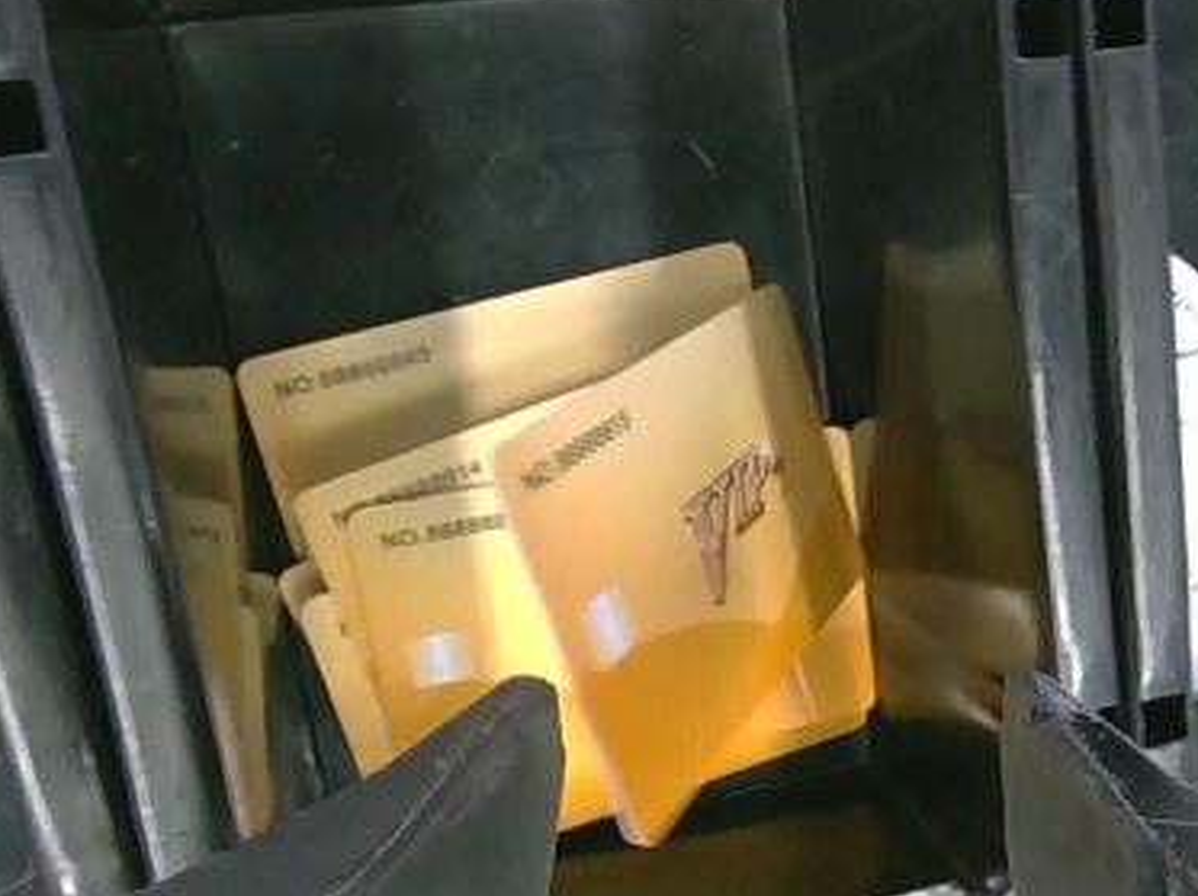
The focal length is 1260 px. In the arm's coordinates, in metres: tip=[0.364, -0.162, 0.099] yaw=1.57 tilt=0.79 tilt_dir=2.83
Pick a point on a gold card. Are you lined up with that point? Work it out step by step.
Gold card: pixel (676, 496)
Spot straight below the gripper: (670, 614)
Offset right in the image ≈ 0.001 m
Offset up in the image ≈ 0.019 m
Image right, in the arm's axes = (cos(yaw), sin(yaw)) = (cos(1.57), sin(1.57)) = (0.001, 1.000)
Image up, in the arm's axes = (-sin(yaw), cos(yaw)) = (-1.000, 0.001)
Move = offset right · image right + offset up · image up = 0.001 · (0.001, 1.000) + 0.019 · (-1.000, 0.001) = (-0.019, 0.001) m
New position = tip + move = (0.364, -0.162) + (-0.019, 0.001) = (0.345, -0.161) m
Length of the move = √((-0.019)² + 0.001²) = 0.019 m
Lined up (within 0.02 m)? 0.019 < 0.02, so yes
